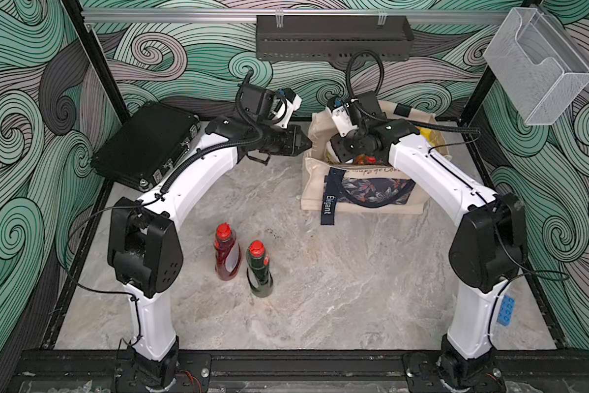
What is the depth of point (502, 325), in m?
0.813
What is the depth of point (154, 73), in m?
1.138
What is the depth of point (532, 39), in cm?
94.8
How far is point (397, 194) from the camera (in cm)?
88.5
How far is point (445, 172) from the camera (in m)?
0.562
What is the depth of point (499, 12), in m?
0.970
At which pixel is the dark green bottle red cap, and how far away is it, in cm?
(260, 279), 76.4 cm
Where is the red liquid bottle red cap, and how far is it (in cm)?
(228, 256), 79.5 cm
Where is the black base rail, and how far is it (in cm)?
(46, 372), 76.3 cm
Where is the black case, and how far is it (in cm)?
(137, 140), 119.9 cm
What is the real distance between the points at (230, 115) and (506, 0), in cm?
88.5
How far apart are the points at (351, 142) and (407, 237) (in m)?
0.358
